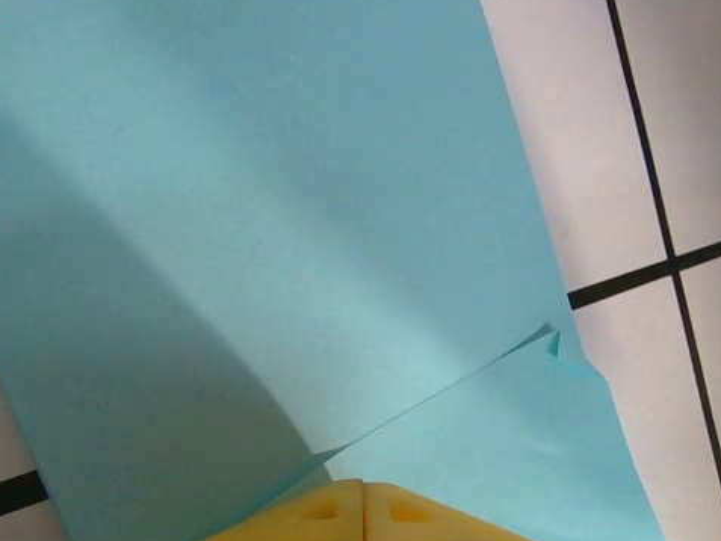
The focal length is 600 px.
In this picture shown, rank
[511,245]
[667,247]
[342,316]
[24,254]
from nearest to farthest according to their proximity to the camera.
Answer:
[24,254] → [342,316] → [511,245] → [667,247]

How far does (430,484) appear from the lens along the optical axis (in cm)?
10.4

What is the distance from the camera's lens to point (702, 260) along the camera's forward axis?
0.159 meters

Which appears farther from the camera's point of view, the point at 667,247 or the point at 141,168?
the point at 667,247

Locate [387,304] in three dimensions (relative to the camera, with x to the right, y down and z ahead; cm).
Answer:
(0.5, 0.6, 10.4)

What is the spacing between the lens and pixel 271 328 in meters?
0.093

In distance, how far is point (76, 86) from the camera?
0.271ft

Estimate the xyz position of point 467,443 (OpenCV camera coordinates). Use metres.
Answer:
(0.020, 0.032, 0.109)

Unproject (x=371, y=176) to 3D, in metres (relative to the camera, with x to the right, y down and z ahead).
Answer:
(0.002, -0.017, 0.107)

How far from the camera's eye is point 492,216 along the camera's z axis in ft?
0.396

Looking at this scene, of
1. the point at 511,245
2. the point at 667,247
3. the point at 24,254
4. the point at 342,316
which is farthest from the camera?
the point at 667,247

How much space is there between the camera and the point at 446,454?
0.350ft

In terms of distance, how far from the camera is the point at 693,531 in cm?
14.1

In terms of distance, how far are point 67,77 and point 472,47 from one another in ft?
0.257

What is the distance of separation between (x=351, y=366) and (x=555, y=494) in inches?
2.13

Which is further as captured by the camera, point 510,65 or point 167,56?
point 510,65

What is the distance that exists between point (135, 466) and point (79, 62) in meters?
0.056

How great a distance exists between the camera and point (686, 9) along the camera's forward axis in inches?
6.76

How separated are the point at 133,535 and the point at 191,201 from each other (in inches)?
1.87

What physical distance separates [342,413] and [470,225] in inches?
1.77

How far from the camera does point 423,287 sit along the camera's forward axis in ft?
0.358

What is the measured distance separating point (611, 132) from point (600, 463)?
0.253ft

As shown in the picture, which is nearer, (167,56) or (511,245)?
(167,56)
